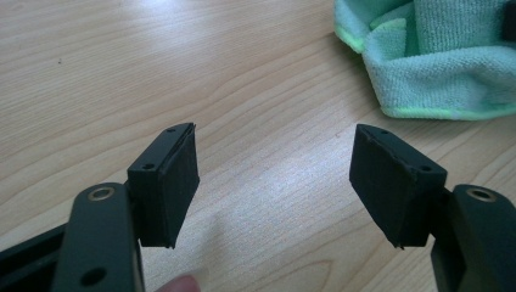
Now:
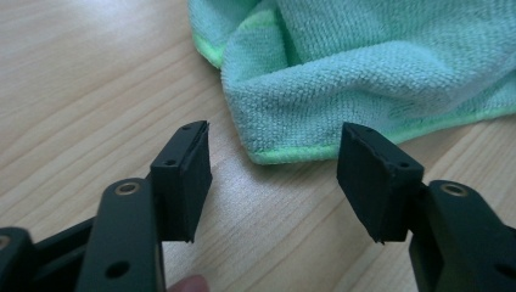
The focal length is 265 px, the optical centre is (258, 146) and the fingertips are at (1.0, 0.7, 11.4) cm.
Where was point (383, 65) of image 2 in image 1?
[497, 56]
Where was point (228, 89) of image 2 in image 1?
[376, 64]
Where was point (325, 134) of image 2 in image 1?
[445, 101]
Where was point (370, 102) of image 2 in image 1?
[476, 85]
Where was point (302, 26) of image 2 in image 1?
[433, 29]
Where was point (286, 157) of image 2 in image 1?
[416, 113]
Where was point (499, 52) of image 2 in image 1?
out of view
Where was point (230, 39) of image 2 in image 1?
[370, 34]
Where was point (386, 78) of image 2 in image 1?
[498, 65]
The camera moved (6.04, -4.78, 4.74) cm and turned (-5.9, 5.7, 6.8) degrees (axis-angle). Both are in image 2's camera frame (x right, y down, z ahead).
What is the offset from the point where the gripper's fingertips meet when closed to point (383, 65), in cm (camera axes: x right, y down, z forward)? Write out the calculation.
Same point in image 1: (497, 56)
Lens distortion: small
With the camera's turn undone = (497, 56) rotated by (5.9, -5.7, -6.8) degrees = (449, 7)
Disparity in x = 449 - 383 = 66 px
Pixels from centre = 449 - 258 = 191 px
Depth = (focal length · move right - pixels from centre · move ahead) / disparity = (265 · 6.04 - 191 · 4.74) / 66 = (1600.6 - 905.34) / 66 = 695.26 / 66 = 10.5 cm
Right of the camera = (x - centre x) · depth / focal length = (383 - 258) · 10.5 / 265 = 5.0 cm
Down from the camera = (y - centre y) · depth / focal length = (65 - 146) · 10.5 / 265 = -3.2 cm
Offset = (right, down, depth) - fingertips = (5.0, -3.2, 10.5) - (1.0, 0.7, 11.4) = (4.0, -3.9, -0.9) cm
Would closing now pinch that exact spot? no
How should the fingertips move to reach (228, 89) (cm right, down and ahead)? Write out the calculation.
Same point in image 1: (376, 64)
Lens distortion: small
With the camera's turn undone = (376, 64) rotated by (5.9, -5.7, -6.8) degrees = (338, 25)
Disparity in x = 338 - 228 = 110 px
Pixels from centre = 338 - 258 = 80 px
Depth = (focal length · move right - pixels from centre · move ahead) / disparity = (265 · 6.04 - 80 · 4.74) / 110 = (1600.6 - 379.2) / 110 = 1221.4 / 110 = 11.1 cm
Right of the camera = (x - centre x) · depth / focal length = (228 - 258) · 11.1 / 265 = -1.3 cm
Down from the camera = (y - centre y) · depth / focal length = (89 - 146) · 11.1 / 265 = -2.4 cm
Offset = (right, down, depth) - fingertips = (-1.3, -2.4, 11.1) - (1.0, 0.7, 11.4) = (-2.3, -3.1, -0.3) cm
Would closing now pinch that exact spot? no
